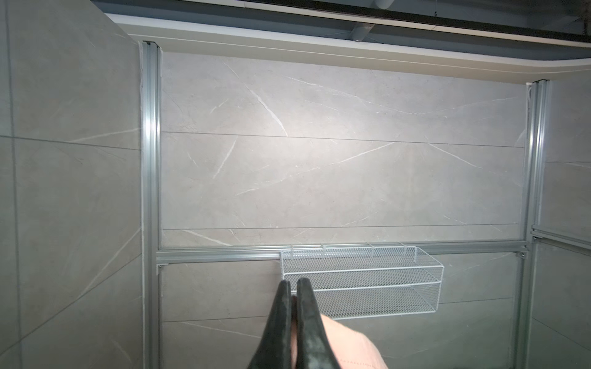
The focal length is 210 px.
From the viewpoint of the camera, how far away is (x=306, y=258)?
0.60 m

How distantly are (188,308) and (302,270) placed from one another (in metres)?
0.34

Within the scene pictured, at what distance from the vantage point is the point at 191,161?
574mm

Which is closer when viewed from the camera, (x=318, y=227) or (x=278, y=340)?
(x=278, y=340)

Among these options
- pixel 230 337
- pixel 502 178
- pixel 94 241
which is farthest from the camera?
pixel 502 178

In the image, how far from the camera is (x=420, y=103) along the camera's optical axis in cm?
65.4

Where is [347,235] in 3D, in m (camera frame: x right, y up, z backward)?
(0.161, -0.174, -0.642)

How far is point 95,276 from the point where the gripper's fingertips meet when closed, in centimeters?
50.0

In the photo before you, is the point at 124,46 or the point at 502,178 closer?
the point at 124,46

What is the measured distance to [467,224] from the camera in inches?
27.49

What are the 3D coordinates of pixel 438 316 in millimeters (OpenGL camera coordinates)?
(486, -449, -701)

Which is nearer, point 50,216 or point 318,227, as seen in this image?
point 50,216

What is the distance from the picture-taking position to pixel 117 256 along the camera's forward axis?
450 millimetres

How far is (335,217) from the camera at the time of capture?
634mm

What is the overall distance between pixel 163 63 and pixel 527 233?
1.25 metres

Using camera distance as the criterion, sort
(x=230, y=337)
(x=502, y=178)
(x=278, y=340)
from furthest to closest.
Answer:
(x=502, y=178) > (x=230, y=337) > (x=278, y=340)

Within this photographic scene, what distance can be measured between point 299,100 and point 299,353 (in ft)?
1.96

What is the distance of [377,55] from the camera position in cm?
54.8

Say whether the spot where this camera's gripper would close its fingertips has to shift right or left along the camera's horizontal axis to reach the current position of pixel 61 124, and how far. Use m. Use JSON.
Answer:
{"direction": "left", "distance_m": 0.370}

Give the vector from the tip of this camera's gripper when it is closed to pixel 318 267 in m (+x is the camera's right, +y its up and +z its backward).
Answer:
(0.068, -0.200, -0.507)

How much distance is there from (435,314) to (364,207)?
0.44 meters

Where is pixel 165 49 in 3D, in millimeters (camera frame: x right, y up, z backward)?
(-343, 310, -546)

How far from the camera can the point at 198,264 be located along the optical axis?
589 mm

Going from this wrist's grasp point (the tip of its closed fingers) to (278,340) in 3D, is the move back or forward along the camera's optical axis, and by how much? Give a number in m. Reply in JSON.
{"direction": "back", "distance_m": 0.032}

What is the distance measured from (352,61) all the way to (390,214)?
445 millimetres

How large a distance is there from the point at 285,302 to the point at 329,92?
0.61 meters

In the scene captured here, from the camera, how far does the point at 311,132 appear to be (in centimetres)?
60.9
